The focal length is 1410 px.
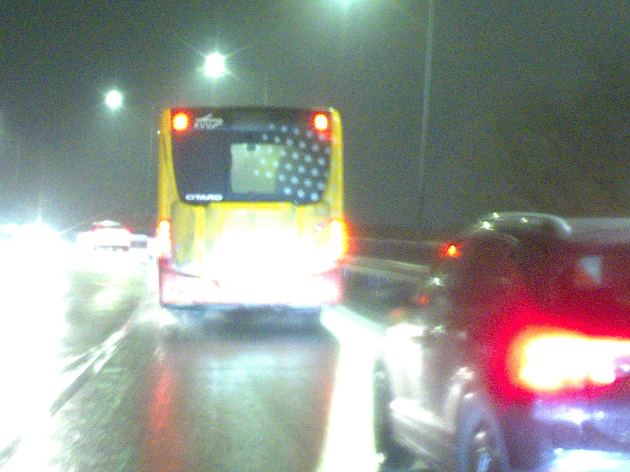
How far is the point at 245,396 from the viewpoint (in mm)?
18466

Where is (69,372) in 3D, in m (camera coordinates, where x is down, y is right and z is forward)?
(1.39, -2.51, 14.43)

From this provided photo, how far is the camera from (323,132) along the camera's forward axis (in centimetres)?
1857

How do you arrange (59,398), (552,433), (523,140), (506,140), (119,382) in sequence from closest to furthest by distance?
(552,433)
(59,398)
(119,382)
(523,140)
(506,140)

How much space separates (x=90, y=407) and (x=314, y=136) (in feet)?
24.4

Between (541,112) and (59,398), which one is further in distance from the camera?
(541,112)

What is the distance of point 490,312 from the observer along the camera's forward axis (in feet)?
22.9

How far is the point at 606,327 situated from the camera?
5188mm

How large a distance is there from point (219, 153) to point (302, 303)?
2241 millimetres

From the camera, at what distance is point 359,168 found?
1859 centimetres

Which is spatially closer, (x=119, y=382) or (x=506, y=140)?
(x=119, y=382)

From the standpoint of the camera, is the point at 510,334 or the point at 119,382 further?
the point at 119,382

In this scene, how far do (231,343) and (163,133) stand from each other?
2855mm

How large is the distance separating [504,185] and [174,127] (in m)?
23.6

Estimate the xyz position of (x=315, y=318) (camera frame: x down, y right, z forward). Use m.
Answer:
(1.08, 0.00, 18.64)

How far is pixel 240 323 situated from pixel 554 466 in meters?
13.2

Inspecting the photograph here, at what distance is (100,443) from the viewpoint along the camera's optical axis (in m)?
9.94

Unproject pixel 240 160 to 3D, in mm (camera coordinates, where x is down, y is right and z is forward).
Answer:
(-987, -976, 18447)

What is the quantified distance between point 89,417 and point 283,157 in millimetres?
7768

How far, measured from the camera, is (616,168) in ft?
88.7

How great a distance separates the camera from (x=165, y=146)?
18373 millimetres

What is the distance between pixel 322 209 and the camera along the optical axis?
18.6 meters

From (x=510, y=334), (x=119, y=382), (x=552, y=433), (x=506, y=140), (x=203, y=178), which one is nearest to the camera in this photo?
(x=552, y=433)
